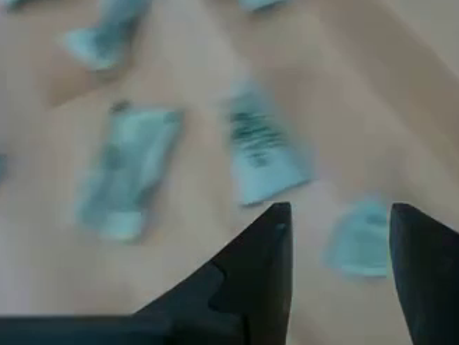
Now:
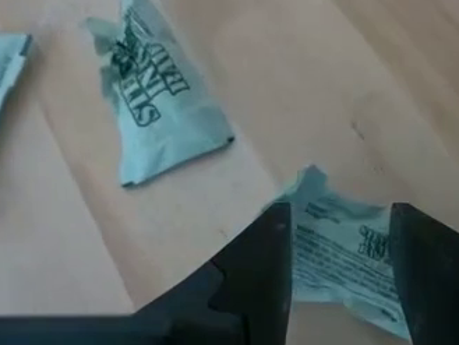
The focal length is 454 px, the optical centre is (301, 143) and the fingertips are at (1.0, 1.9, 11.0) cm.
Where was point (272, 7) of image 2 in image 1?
[332, 91]
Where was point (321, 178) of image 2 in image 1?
[372, 200]
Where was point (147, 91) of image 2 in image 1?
[259, 146]
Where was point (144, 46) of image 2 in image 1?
[256, 119]
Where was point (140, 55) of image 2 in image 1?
[254, 124]
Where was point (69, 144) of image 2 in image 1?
[205, 180]
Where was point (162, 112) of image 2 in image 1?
[269, 159]
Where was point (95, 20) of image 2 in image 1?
[218, 101]
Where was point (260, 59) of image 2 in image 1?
[327, 124]
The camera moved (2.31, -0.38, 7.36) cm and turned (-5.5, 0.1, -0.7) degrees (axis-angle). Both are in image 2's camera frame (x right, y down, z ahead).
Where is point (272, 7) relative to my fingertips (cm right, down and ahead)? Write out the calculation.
Match in image 1: (332, 91)
Lens distortion: small
Corrected for the turn = (332, 91) rotated by (5.5, -0.1, 0.7) degrees = (333, 47)
Shift in x = 333 − 272 = 61 px
Pixels from centre = 333 − 301 = 32 px
Depth = (focal length × move right − pixels from centre × move ahead) / shift = (454 × 2.31 − 32 × 7.36) / 61 = (1048.74 − 235.52) / 61 = 813.22 / 61 = 13.3 cm
Right of the camera = (x − centre x) × depth / focal length = (272 − 301) × 13.3 / 454 = -0.8 cm
Down from the camera = (y − centre y) × depth / focal length = (7 − 143) × 13.3 / 454 = -4.0 cm
Offset = (right, down, depth) − fingertips = (-0.8, -4.0, 13.3) − (1.0, 1.9, 11.0) = (-1.8, -5.9, 2.3) cm
Between the fingers? no
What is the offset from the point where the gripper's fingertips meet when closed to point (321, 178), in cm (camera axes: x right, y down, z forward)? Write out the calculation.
Match in image 1: (372, 200)
Lens distortion: small
Corrected for the turn = (372, 200) rotated by (5.5, -0.1, 0.7) degrees = (370, 157)
Shift in x = 370 − 321 = 49 px
Pixels from centre = 370 − 301 = 69 px
Depth = (focal length × move right − pixels from centre × move ahead) / shift = (454 × 2.31 − 69 × 7.36) / 49 = (1048.74 − 507.84) / 49 = 540.9 / 49 = 11.0 cm
Right of the camera = (x − centre x) × depth / focal length = (321 − 301) × 11.0 / 454 = 0.5 cm
Down from the camera = (y − centre y) × depth / focal length = (178 − 143) × 11.0 / 454 = 0.8 cm
Offset = (right, down, depth) − fingertips = (0.5, 0.8, 11.0) − (1.0, 1.9, 11.0) = (-0.5, -1.1, 0.0) cm
Between the fingers? yes
